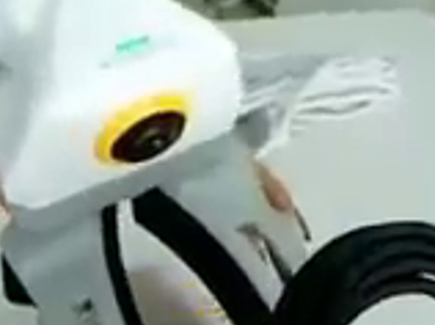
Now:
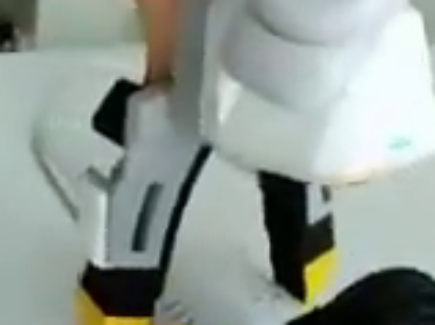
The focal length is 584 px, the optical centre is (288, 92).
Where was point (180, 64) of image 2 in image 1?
moved
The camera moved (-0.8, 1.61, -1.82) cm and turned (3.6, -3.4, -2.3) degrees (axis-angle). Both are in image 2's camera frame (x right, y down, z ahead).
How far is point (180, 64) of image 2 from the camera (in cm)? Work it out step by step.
Same point in image 1: it moved, so can't triangulate
Depth by eye ≈ 17.9 cm
